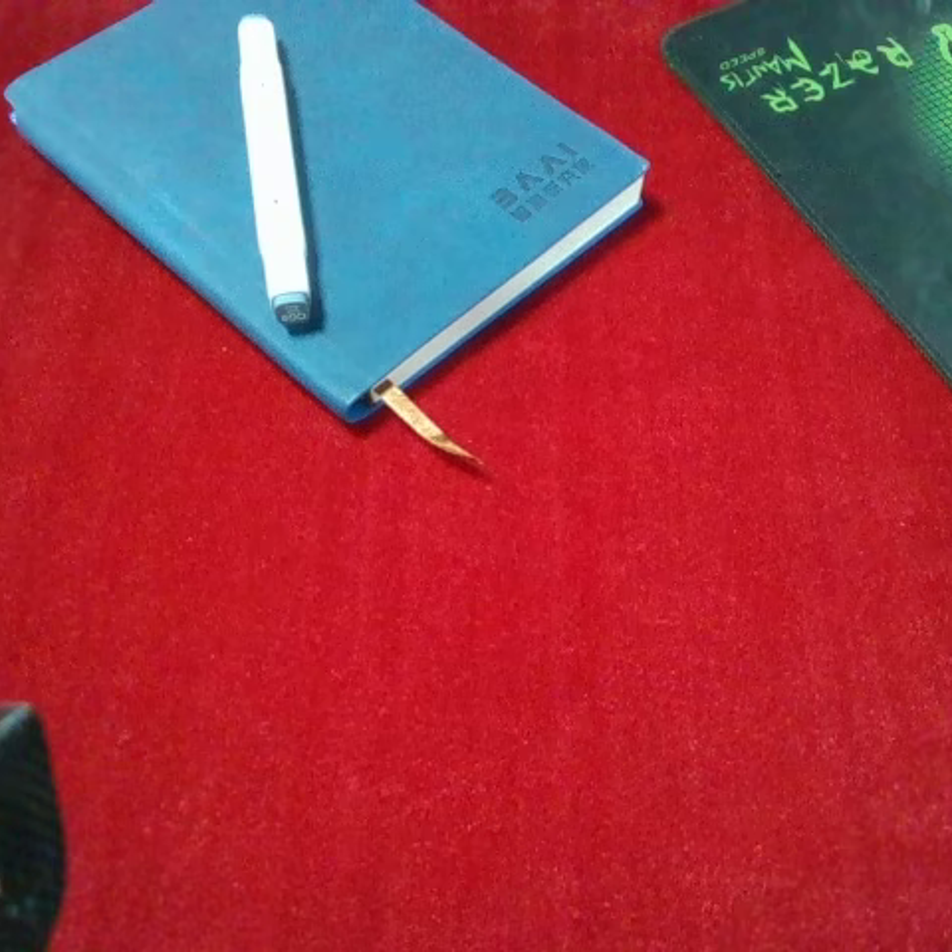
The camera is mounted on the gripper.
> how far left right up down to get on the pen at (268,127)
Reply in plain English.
For the TCP to aim directly at the pen at (268,127), the required in-plane correction is 9.1 centimeters left and 2.1 centimeters up.
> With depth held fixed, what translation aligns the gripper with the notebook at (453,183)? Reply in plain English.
To point right at the notebook at (453,183), I need to shift 2.1 centimeters left and 0.2 centimeters up.
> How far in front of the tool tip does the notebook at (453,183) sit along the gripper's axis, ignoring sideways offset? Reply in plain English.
Looking down the gripper's axis, the fingertips are behind the notebook at (453,183) by 35.6 centimeters.
